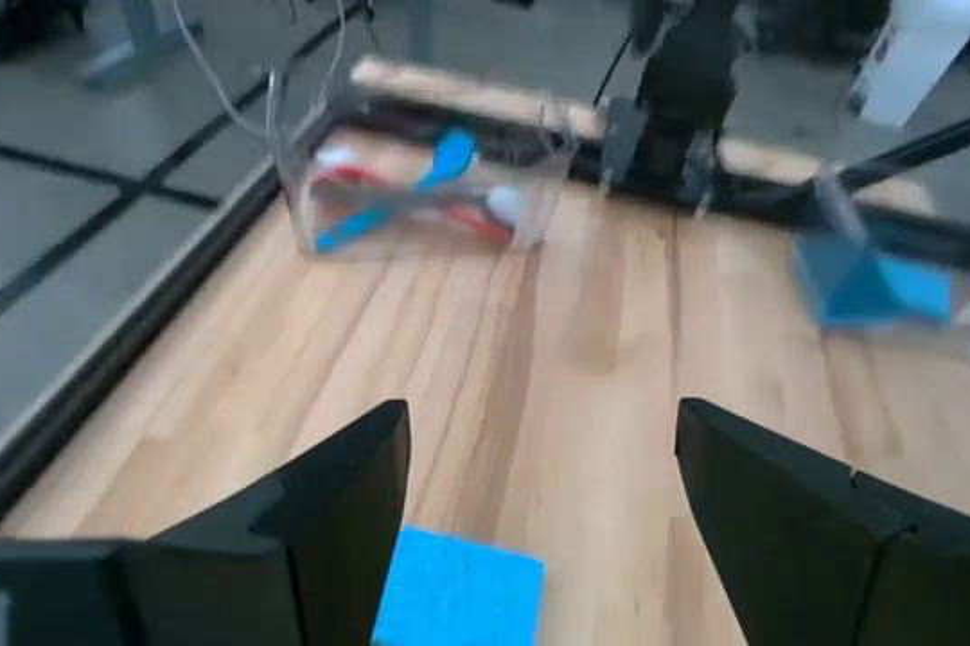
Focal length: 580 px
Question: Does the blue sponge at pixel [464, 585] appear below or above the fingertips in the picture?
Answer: below

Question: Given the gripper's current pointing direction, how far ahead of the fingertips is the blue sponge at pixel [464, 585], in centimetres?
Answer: 15.8 centimetres

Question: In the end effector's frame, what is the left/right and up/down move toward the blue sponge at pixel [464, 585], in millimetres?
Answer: 28 millimetres to the left; 190 millimetres down

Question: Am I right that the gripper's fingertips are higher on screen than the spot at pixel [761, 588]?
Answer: yes

